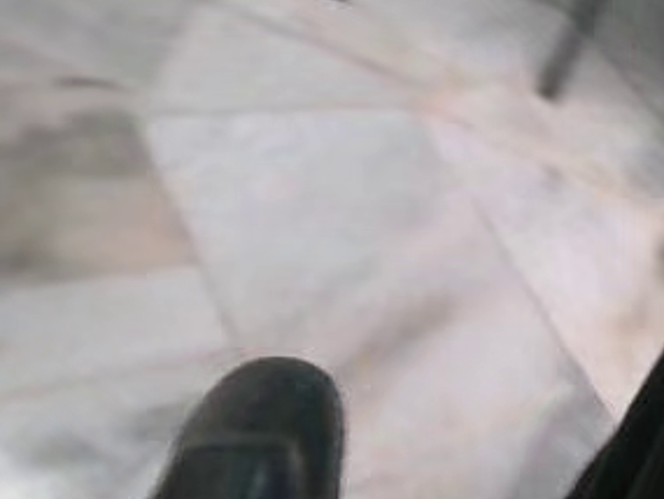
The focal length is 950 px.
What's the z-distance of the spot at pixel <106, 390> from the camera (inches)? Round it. 37 in
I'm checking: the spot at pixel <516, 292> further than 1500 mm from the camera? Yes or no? no
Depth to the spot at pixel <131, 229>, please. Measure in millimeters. 1043 mm
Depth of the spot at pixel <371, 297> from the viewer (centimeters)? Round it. 101 cm
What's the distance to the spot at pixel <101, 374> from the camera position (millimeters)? 939 mm
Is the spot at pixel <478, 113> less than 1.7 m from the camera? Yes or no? yes
